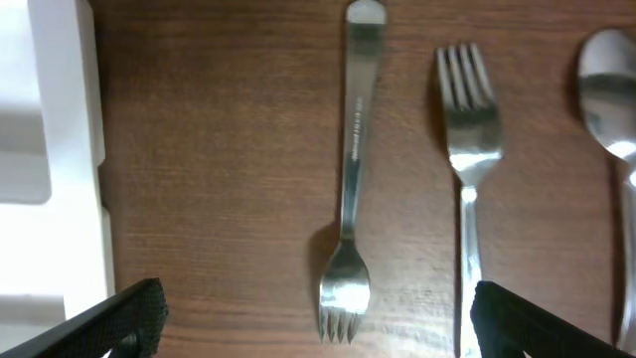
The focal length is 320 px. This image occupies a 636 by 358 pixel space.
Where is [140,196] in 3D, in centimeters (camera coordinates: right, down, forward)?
(-9.7, 1.0, 17.8)

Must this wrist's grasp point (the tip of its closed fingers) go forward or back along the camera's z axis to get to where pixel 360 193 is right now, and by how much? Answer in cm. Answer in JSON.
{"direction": "forward", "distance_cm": 8.2}

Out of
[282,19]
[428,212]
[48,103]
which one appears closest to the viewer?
[48,103]

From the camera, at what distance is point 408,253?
0.604ft

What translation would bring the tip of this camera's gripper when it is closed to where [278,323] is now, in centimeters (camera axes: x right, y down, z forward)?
(-2.2, 5.3, 9.9)

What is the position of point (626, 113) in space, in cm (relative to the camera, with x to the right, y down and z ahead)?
(15.8, -3.2, 16.3)

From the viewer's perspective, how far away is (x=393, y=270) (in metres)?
0.186

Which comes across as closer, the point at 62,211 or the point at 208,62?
the point at 62,211

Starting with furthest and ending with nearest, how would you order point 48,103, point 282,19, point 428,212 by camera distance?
point 428,212 > point 282,19 > point 48,103

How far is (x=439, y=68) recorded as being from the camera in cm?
16.1

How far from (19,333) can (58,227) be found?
11.2 cm

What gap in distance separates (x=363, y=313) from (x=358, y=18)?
15.7 cm

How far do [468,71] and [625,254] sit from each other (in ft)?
0.468

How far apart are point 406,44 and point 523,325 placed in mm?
134

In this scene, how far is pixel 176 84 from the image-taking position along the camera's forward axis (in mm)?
165

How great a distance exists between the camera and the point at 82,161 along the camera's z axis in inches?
4.87

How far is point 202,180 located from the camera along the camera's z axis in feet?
0.577

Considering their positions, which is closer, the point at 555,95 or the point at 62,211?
the point at 62,211

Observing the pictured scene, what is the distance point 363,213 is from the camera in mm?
179

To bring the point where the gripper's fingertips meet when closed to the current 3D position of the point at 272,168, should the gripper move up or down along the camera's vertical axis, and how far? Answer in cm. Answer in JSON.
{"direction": "up", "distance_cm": 4.0}

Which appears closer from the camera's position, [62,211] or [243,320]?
[62,211]

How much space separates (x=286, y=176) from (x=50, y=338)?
124 mm

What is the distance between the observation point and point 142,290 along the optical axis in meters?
0.084

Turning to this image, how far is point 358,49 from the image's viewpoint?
16.0 centimetres

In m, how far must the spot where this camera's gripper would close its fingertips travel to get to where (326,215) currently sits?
0.086

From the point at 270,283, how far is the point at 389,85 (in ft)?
0.423

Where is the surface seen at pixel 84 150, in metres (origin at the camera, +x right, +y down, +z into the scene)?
(-0.088, -0.010, 0.123)
